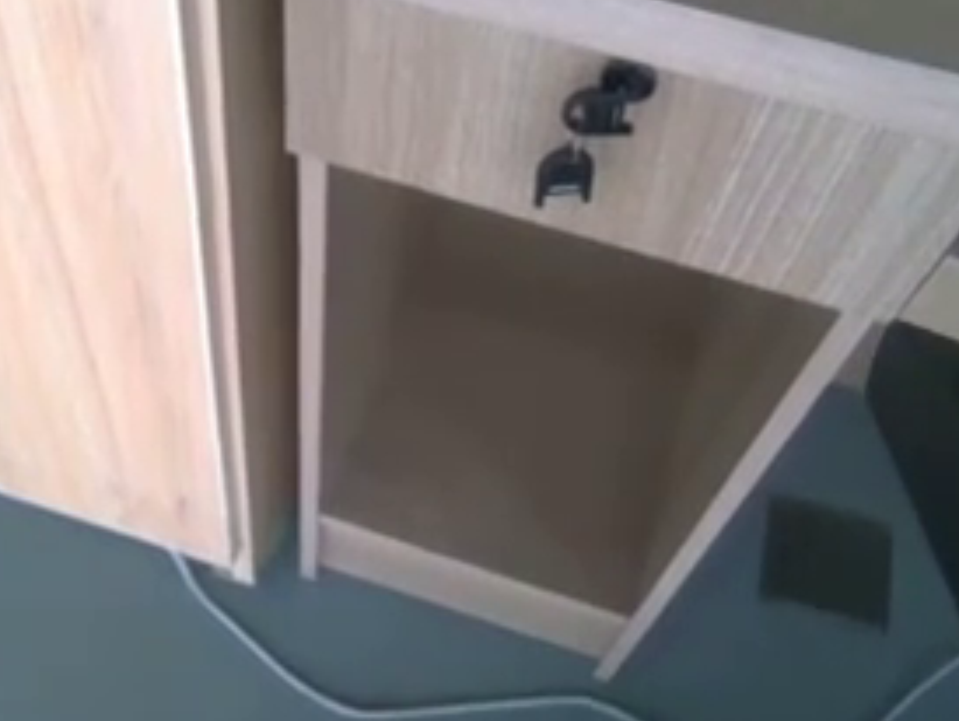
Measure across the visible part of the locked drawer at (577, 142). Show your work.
Physical size ≈ 29.1 cm
Opposite edges: (288, 65), (948, 241)
Size in pixels = √((948 - 288)² + (241 - 65)²) = 683 px
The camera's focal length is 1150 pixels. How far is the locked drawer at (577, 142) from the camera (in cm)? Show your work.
Distance from the camera = focal length · physical size / size in pixels = 1150 · 29.1 / 683 = 49.0 cm
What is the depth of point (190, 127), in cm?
51.7
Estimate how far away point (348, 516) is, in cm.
94.1
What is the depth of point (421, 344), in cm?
102.7
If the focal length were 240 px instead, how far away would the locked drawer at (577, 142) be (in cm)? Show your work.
Distance from the camera = focal length · physical size / size in pixels = 240 · 29.1 / 683 = 10.2 cm
